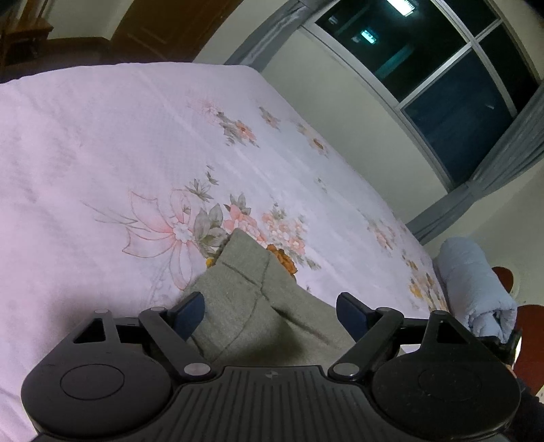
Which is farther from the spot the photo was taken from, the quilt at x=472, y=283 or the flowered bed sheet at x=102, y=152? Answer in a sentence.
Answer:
Of the quilt at x=472, y=283 and the flowered bed sheet at x=102, y=152, the one with the larger depth is the quilt.
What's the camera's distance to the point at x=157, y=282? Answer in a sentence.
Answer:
The point at x=157, y=282 lies at roughly 19 cm from the camera.
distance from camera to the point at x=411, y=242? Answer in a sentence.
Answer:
The camera's distance to the point at x=411, y=242 comes out to 109 cm.
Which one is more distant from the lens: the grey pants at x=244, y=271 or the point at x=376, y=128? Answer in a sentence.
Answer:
In terms of distance to the camera, between the grey pants at x=244, y=271 and the point at x=376, y=128 the larger belongs to the point at x=376, y=128.
